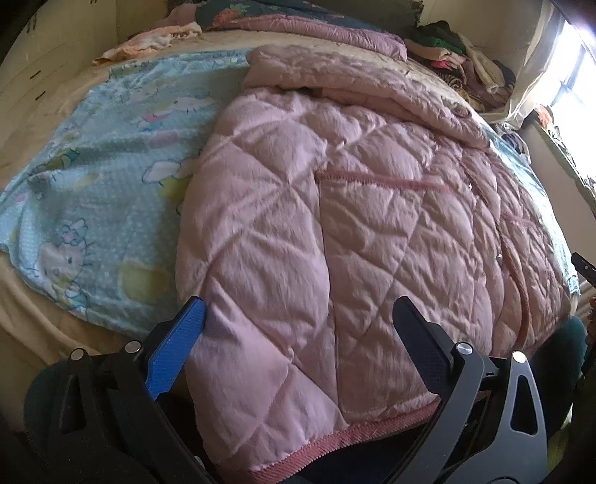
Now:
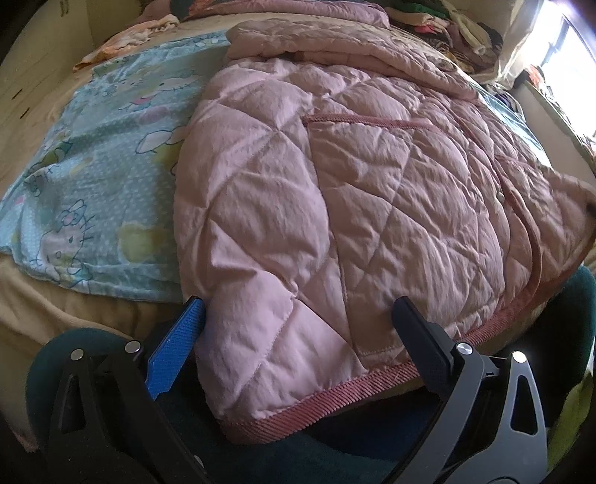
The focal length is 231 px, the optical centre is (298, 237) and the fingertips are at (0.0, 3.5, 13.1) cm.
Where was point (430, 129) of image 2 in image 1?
[441, 190]
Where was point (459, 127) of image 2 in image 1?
[468, 182]
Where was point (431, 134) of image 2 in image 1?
[441, 197]
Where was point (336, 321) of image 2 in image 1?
[327, 385]
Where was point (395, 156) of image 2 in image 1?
[403, 224]
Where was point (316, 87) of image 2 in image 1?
[332, 134]
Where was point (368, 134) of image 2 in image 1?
[379, 199]
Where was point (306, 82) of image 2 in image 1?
[322, 127]
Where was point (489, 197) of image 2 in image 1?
[488, 263]
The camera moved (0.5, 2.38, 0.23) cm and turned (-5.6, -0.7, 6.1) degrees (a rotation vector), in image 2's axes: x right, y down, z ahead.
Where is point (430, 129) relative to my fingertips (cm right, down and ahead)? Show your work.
Match in image 1: (441, 190)
Lens distortion: too large to triangulate
Depth ≈ 16.0 cm
Right of the camera ≈ 11.6 cm
Down from the camera ≈ -9.4 cm
From the fingertips = (right, down, depth) - fingertips = (11.6, -9.4, 16.0) - (0.0, 3.5, 13.1) = (11.6, -12.9, 2.9) cm
Is that point where the fingertips would close? no
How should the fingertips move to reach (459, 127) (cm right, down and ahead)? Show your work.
Match in image 1: (468, 182)
Lens distortion: too large to triangulate
Depth ≈ 19.4 cm
Right of the camera ≈ 18.6 cm
Down from the camera ≈ -12.7 cm
From the fingertips = (right, down, depth) - fingertips = (18.6, -12.7, 19.4) - (0.0, 3.5, 13.1) = (18.6, -16.2, 6.3) cm
Is that point where the fingertips would close? no
